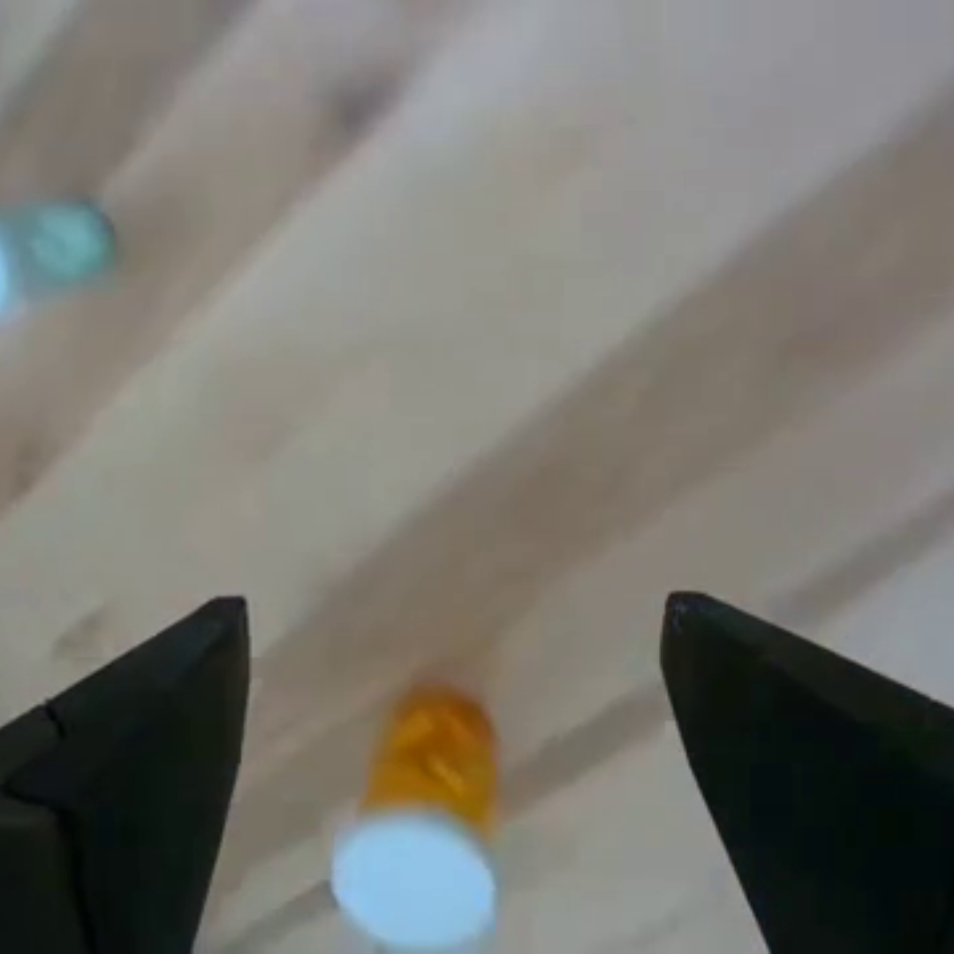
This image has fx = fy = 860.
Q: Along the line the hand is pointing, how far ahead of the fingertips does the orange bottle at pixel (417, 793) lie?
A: Close to 9.8 centimeters.
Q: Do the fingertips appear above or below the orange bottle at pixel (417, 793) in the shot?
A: In the shot, the fingertips are above the orange bottle at pixel (417, 793).
